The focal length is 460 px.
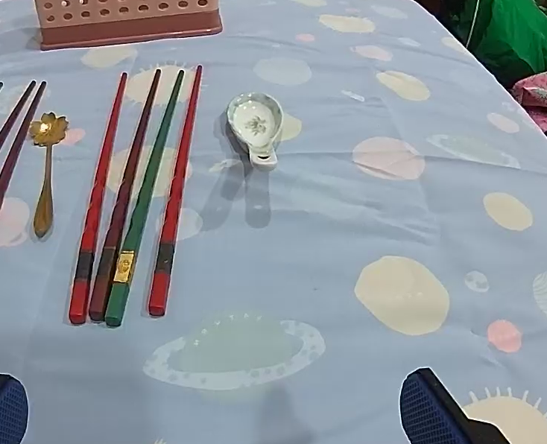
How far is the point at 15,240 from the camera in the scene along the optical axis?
0.732 feet

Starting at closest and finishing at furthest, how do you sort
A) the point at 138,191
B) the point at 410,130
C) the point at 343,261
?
the point at 343,261 → the point at 138,191 → the point at 410,130

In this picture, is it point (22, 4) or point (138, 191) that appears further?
point (22, 4)

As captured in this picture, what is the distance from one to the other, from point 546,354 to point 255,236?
6.47 inches

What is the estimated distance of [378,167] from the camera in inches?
11.33

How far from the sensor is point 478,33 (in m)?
1.00

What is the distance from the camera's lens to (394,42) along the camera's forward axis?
1.481 feet

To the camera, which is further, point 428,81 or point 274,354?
point 428,81

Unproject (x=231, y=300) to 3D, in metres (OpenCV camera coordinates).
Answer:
(-0.019, 0.036, 0.209)

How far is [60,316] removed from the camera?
193 millimetres

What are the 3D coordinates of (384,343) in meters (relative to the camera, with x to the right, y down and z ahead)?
(0.051, 0.053, 0.198)

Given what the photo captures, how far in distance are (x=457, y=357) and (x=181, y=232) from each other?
15.1 cm

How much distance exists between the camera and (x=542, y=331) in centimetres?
20.7

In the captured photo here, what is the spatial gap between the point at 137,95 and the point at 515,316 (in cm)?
29.7

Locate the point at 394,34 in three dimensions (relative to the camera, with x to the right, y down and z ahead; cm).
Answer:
(13.7, -20.6, 46.9)

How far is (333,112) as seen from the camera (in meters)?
0.33

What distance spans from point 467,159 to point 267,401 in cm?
22.6

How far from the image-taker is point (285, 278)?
22.0 cm

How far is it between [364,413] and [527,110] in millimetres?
1068

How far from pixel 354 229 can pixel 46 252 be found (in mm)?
164

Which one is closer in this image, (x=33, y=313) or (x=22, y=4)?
(x=33, y=313)

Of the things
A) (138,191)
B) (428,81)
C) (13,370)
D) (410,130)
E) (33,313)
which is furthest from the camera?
(428,81)

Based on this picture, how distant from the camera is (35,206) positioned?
24.3 centimetres
